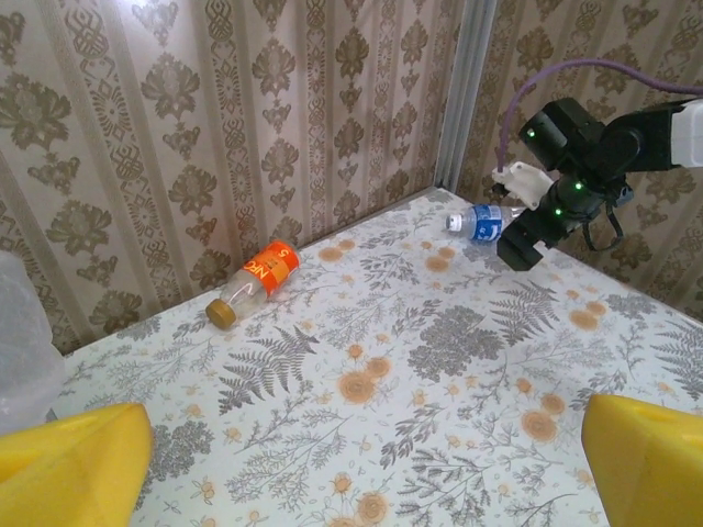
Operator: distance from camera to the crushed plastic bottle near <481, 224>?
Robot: 74.5 centimetres
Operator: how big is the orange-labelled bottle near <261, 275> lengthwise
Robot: 15.7 centimetres
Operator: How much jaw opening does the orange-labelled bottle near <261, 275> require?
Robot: 5.6 centimetres
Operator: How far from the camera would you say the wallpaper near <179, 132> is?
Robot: 52.2 centimetres
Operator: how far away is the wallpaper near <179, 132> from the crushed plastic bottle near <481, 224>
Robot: 49.8 centimetres
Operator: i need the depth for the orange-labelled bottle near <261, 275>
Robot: 60.3 centimetres
